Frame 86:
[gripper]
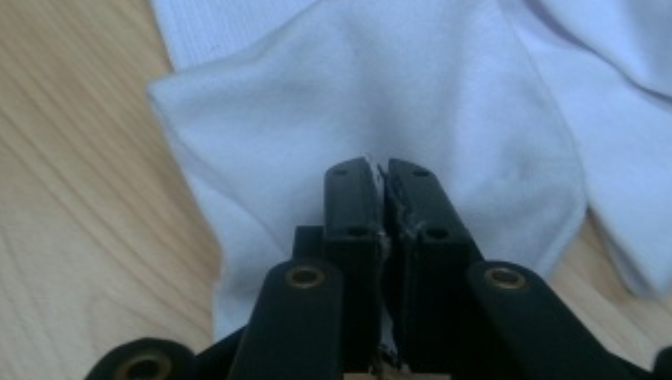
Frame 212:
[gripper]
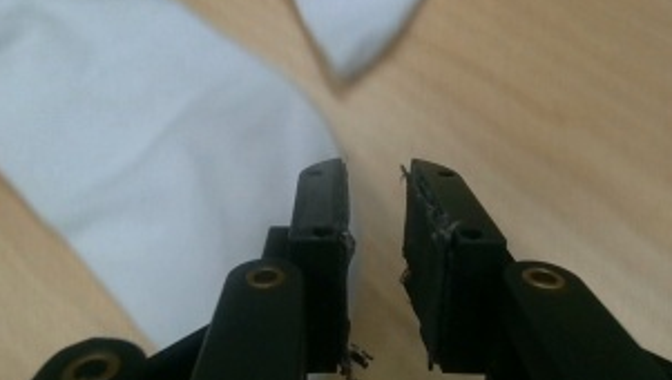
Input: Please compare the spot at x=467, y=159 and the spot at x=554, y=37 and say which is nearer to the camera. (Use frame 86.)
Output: the spot at x=467, y=159
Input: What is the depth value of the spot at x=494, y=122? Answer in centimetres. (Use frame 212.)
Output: about 15.8 cm
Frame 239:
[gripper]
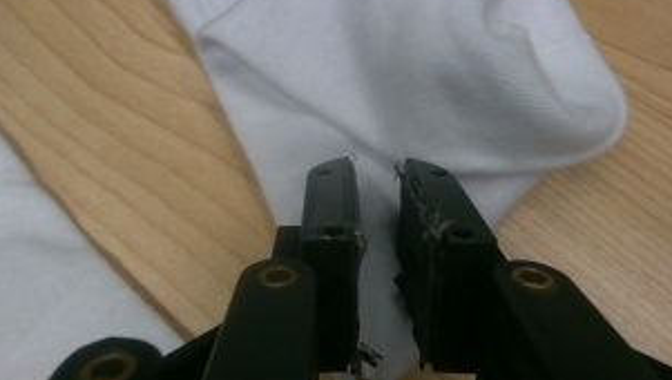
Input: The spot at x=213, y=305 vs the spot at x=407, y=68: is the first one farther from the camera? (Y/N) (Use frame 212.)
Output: N
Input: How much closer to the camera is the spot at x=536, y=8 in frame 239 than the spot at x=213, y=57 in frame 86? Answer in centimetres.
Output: 2.7 cm
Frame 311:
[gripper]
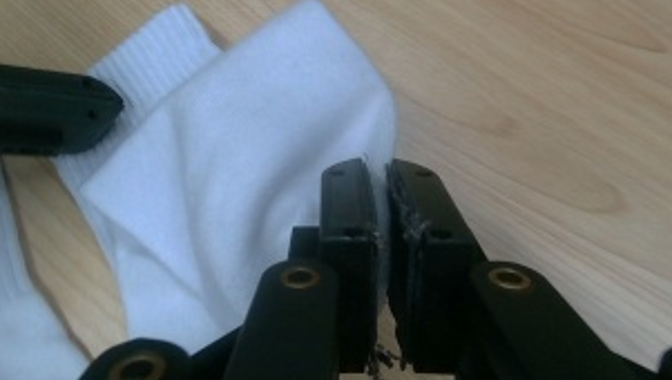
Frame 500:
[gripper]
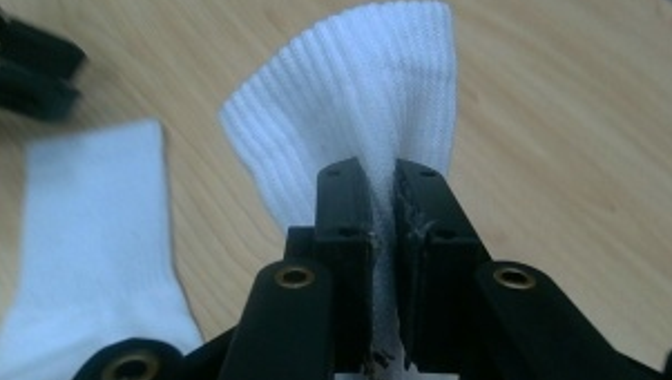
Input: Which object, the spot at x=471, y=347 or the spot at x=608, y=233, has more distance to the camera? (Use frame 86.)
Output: the spot at x=608, y=233
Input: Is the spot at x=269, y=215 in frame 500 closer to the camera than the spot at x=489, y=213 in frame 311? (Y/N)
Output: N
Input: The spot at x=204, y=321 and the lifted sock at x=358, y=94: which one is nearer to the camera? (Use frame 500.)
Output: the lifted sock at x=358, y=94
